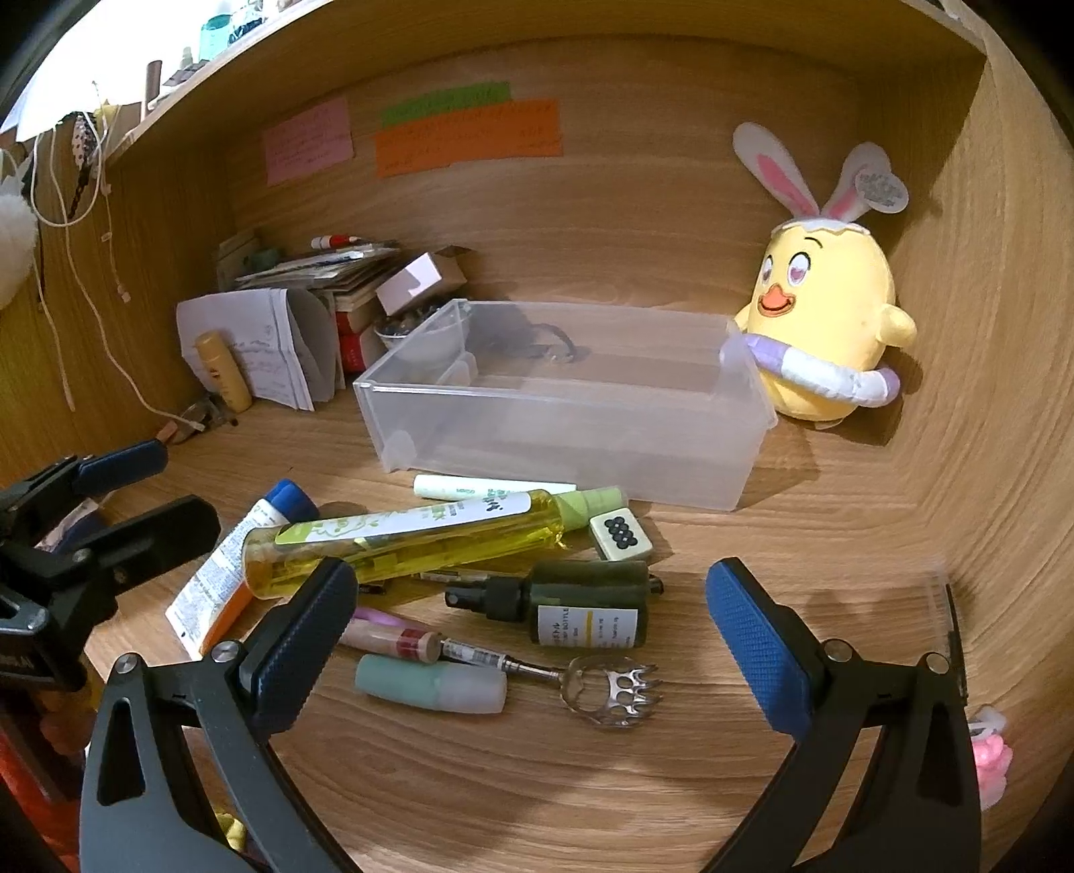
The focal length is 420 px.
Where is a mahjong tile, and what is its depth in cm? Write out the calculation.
Position in the image: (621, 534)
Endpoints: (595, 547), (643, 529)
Size in pixels = √((643 - 595)² + (547 - 529)²) = 51 px
True size ≈ 2.9 cm
Depth = focal length · true size / size in pixels = 420 · 2.9 / 51 = 23.9 cm
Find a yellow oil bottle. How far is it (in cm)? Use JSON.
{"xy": [417, 538], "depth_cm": 19.8}
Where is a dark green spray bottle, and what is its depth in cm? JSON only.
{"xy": [584, 605], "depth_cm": 16.4}
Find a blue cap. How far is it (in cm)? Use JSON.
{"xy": [292, 501], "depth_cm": 23.0}
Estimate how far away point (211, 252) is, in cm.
39.1
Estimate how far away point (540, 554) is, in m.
0.233
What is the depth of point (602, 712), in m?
0.155
